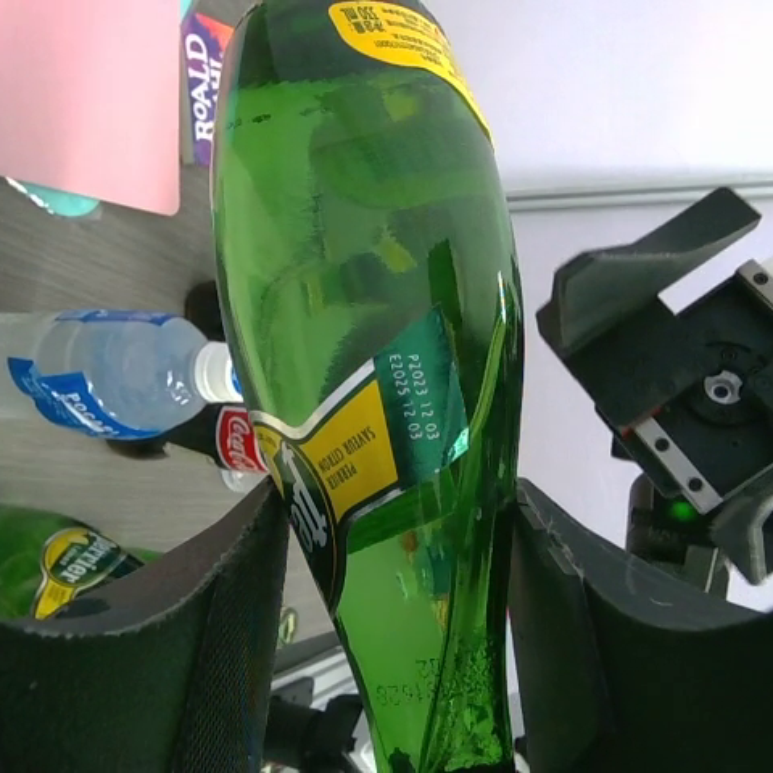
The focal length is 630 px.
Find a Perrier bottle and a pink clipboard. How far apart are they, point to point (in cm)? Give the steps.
Perrier bottle: at (371, 281), depth ≈ 11.1 cm
Pink clipboard: at (58, 89), depth ≈ 43.6 cm
Difference in the image plane ≈ 30.8 cm
Depth difference = 43.6 - 11.1 = 32.5 cm
Distance = √(difference in the image plane² + depth difference²) = √(30.8² + 32.5²) = 44.8 cm
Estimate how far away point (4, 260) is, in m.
0.41
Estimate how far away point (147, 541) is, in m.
0.54
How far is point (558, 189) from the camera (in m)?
1.01
